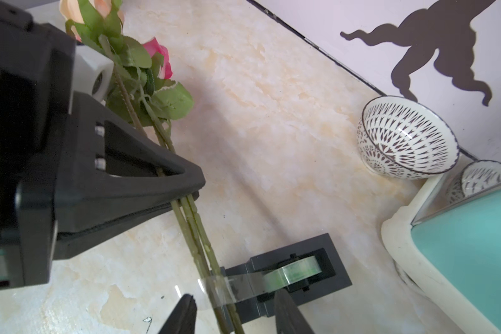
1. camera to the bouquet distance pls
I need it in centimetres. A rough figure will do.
12 cm
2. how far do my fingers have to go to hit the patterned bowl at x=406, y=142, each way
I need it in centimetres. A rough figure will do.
24 cm to the right, then 0 cm up, then 23 cm forward
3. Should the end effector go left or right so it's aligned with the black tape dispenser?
right
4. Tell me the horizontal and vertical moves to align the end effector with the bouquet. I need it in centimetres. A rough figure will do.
2 cm to the left, then 1 cm up
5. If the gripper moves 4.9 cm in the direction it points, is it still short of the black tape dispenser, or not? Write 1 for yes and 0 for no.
1
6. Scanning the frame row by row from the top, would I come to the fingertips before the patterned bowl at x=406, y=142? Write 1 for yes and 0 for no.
0
